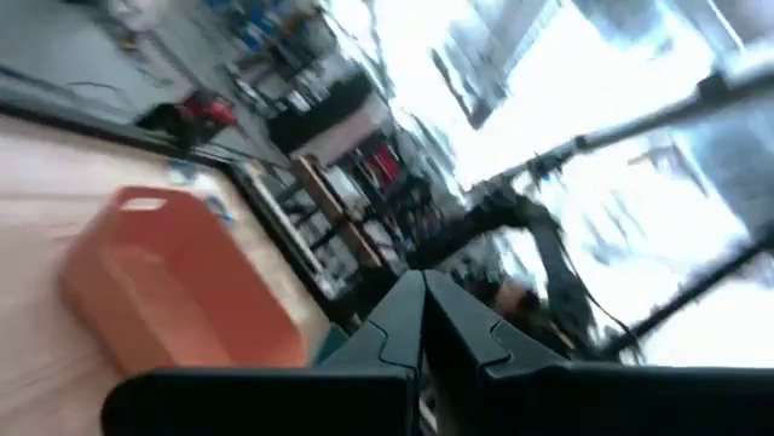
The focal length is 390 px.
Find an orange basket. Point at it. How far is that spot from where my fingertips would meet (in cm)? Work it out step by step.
Where the fingertips would meet: at (425, 290), depth ≈ 11.0 cm
Orange basket: at (165, 288), depth ≈ 39.3 cm
Ahead = object depth - fingertip depth = 39.3 - 11.0 = 28.3 cm
Right of the fingertips ≈ -23.7 cm
Down from the fingertips ≈ 4.9 cm
Distance = √(ahead² + right² + down²) = √(28.3² + (-23.7)² + 4.9²) = 37.2 cm
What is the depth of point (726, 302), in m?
2.682
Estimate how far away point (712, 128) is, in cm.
300.6
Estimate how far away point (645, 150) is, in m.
3.586
